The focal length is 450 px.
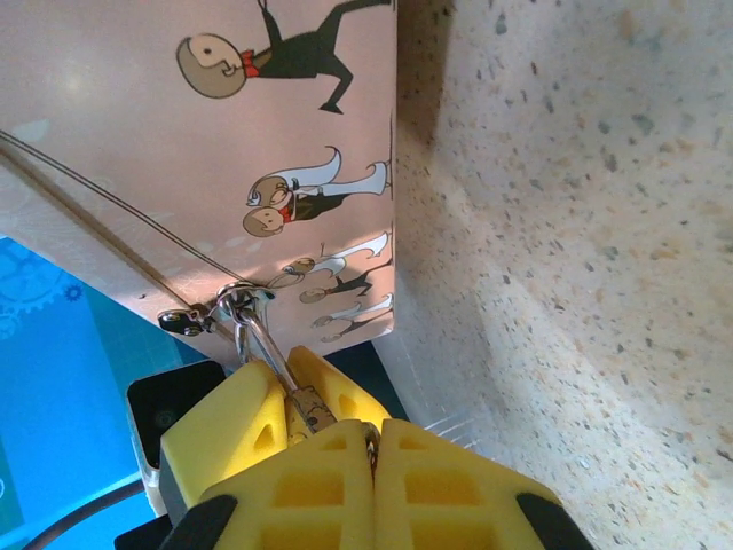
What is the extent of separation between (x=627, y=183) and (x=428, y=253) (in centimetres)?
12.6

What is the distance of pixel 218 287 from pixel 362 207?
5.1 centimetres

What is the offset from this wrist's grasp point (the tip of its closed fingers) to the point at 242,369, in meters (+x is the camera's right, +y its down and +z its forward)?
(-0.034, -0.011, 0.024)

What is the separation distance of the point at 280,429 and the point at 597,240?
3.27 inches

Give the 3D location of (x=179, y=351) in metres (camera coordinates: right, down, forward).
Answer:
(-0.318, 0.120, 0.752)

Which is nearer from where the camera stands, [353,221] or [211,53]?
[211,53]

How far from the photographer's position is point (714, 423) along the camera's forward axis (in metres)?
0.078

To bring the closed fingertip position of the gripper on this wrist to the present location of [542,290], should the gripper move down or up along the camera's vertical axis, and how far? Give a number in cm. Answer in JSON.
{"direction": "up", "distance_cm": 3.2}

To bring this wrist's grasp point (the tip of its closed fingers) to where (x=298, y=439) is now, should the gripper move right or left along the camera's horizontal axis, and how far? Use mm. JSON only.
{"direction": "left", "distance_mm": 19}

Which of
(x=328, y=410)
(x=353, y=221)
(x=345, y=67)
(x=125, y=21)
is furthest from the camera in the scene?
(x=353, y=221)

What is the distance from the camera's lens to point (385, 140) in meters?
0.111

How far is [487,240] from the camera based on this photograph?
135 mm

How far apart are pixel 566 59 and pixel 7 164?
100 mm

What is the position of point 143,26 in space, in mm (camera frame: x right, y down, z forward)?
(-35, -39, 69)

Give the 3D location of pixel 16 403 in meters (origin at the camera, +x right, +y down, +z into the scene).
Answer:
(-0.575, 0.203, 0.725)

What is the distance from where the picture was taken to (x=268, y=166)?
103mm

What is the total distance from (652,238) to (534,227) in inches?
1.34

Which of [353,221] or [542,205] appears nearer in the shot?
[542,205]

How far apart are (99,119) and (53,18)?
18mm

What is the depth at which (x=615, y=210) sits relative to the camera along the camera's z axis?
7.9cm

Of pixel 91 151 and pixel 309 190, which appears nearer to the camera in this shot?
pixel 91 151

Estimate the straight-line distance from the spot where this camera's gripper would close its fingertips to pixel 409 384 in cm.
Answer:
38.7

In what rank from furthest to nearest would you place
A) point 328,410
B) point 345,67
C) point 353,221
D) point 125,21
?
point 353,221 > point 328,410 > point 345,67 > point 125,21

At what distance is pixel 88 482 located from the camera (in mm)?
698

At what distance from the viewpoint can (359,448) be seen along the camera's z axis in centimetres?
7.8

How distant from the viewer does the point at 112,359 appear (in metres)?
0.747

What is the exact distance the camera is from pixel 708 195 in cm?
6.1
